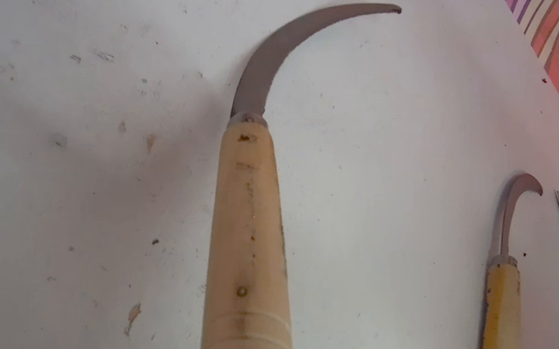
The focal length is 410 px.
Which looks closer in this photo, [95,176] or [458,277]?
[95,176]

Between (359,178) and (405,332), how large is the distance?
0.089m

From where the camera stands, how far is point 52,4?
147 mm

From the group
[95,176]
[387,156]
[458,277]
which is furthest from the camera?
[458,277]

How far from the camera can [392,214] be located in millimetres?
267

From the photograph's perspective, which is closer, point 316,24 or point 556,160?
point 316,24

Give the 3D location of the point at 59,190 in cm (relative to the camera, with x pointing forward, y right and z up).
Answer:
(13.4, -7.5, -0.5)

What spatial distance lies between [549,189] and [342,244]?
0.362 metres

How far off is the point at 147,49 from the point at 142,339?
4.24 inches

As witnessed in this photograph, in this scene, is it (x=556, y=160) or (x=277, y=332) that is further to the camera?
(x=556, y=160)

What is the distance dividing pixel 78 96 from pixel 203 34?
0.069 metres

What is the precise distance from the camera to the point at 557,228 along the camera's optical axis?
1.563 ft

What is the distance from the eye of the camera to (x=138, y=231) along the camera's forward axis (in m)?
0.150

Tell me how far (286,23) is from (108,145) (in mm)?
126

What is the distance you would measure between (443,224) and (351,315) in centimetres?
12.3

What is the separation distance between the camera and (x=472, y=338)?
303mm

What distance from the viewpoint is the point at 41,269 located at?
125 mm

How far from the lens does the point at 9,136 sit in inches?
4.99

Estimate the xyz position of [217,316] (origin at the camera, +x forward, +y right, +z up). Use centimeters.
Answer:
(9.8, -1.5, -3.3)

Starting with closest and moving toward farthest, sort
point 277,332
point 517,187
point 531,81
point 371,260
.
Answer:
point 277,332 → point 371,260 → point 517,187 → point 531,81

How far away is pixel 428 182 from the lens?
306 mm

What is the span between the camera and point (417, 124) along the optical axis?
31.2cm

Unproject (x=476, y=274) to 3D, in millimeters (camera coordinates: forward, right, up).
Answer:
(325, 146, -72)
